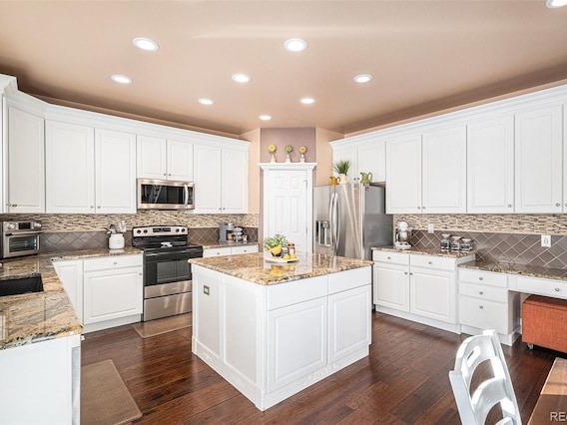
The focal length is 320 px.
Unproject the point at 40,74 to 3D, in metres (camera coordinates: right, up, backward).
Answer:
(-2.39, 1.36, -3.24)

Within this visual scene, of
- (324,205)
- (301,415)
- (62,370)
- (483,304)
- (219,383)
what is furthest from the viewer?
(324,205)

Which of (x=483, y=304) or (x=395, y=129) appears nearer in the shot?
(x=483, y=304)

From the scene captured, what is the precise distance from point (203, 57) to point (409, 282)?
11.2ft

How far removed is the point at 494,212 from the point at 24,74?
509 cm

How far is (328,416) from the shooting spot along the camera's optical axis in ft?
7.15

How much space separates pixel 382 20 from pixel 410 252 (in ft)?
8.82

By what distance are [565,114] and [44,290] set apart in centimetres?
453

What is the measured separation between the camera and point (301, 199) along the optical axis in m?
5.02

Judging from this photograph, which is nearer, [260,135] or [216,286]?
[216,286]

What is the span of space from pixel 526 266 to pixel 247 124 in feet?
13.3

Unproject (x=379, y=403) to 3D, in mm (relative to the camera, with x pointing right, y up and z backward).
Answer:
(707, -1398, -2314)

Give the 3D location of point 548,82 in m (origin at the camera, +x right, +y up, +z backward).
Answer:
(2.80, 1.38, -3.27)

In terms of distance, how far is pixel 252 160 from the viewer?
17.3 ft

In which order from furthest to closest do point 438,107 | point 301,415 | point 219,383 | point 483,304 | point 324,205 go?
point 324,205
point 438,107
point 483,304
point 219,383
point 301,415

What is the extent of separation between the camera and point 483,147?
139 inches

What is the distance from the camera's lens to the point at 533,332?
3.03 m

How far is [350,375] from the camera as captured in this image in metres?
2.70

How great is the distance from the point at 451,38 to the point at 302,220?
3135mm

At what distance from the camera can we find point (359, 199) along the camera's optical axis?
4311 millimetres

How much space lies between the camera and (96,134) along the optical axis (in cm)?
401

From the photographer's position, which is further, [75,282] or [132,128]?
[132,128]

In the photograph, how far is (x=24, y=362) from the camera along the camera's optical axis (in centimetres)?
128
